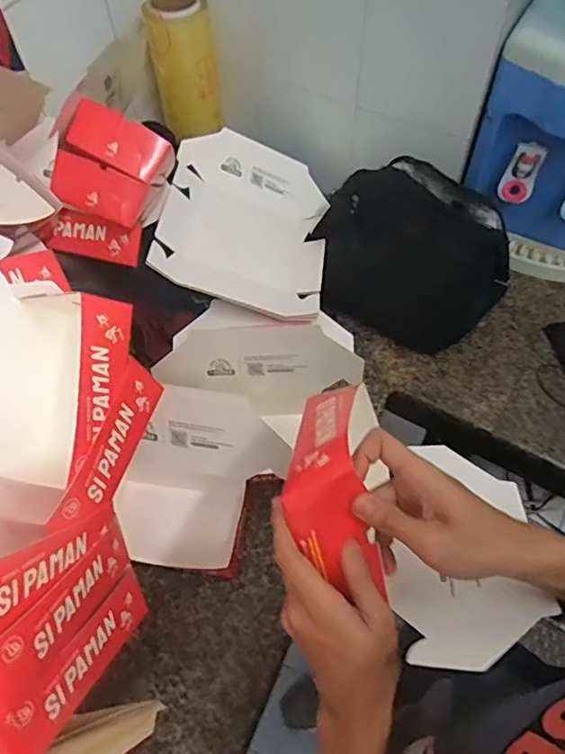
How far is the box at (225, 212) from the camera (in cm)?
93.8
